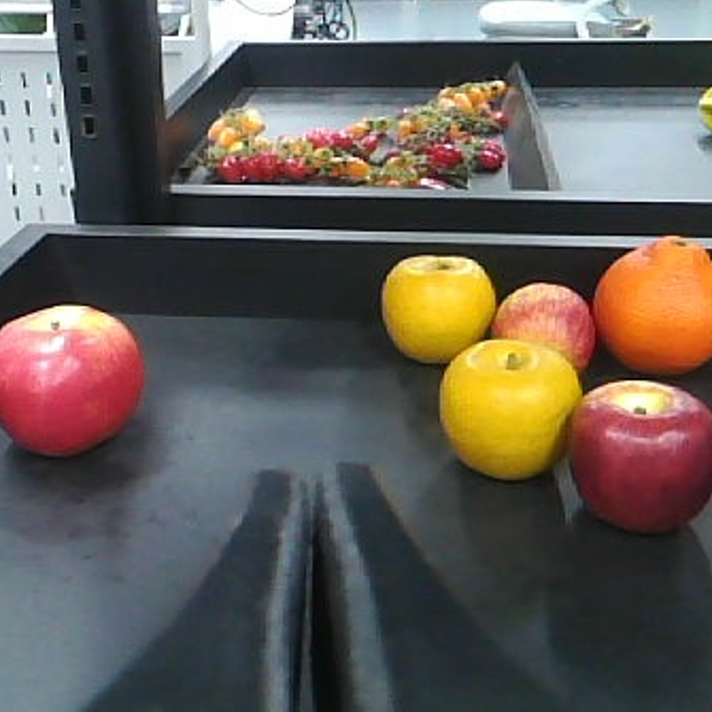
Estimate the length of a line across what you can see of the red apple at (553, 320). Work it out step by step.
Physical size ≈ 6.4 cm
Edge pixels: (505, 301), (593, 337)
Size in pixels = √((593 - 505)² + (337 - 301)²) = 95 px
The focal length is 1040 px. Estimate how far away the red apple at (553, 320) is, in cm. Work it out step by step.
Distance = focal length × physical size / size in pixels = 1040 × 6.4 / 95 = 70.1 cm
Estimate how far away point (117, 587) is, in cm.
54.4
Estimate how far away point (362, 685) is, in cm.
7.5
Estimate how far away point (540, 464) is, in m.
0.608
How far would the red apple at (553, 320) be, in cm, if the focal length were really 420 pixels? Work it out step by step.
Distance = focal length × physical size / size in pixels = 420 × 6.4 / 95 = 28.3 cm
